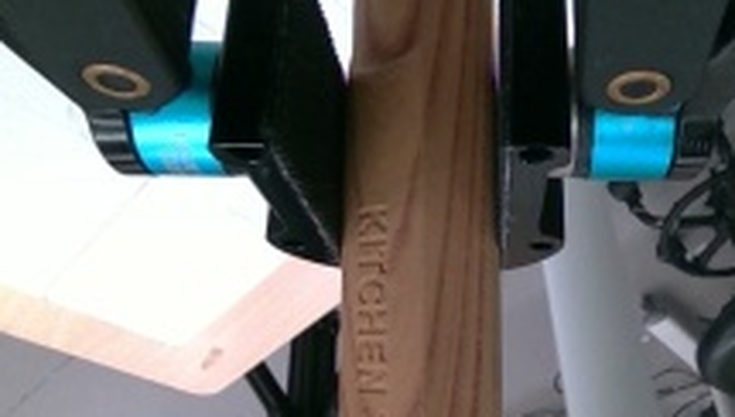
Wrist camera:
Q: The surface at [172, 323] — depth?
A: 0.72 m
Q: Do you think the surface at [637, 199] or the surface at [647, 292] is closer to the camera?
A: the surface at [637, 199]
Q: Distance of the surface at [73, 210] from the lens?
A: 0.61 m
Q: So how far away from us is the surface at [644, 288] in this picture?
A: 1.73 m
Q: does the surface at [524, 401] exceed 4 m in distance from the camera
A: nope
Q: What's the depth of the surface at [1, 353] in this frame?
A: 1.96 m
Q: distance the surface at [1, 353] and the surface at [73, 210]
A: 1.54 m
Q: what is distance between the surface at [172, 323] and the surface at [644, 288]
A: 1.32 m
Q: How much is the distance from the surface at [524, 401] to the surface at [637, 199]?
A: 0.94 m
